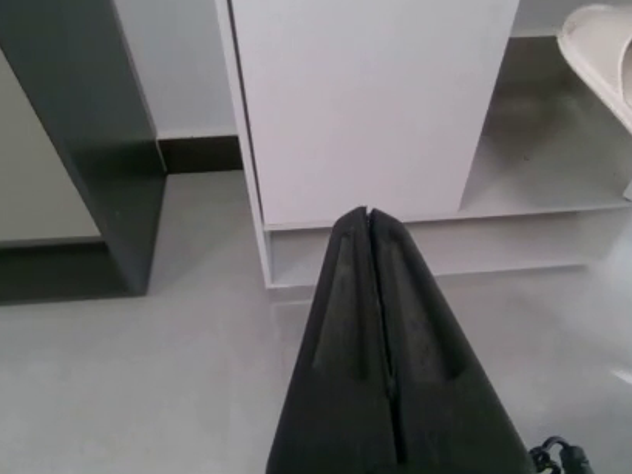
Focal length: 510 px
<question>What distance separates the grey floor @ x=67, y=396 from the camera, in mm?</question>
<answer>about 547 mm</answer>
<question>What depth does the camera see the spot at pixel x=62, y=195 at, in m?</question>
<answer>about 0.482 m</answer>
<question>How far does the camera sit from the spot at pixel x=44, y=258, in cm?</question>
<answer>about 60.9 cm</answer>
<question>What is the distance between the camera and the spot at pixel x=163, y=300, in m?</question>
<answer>about 0.616 m</answer>
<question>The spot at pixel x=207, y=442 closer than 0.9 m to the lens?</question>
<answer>yes</answer>
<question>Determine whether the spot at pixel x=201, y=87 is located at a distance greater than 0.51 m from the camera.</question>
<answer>yes</answer>
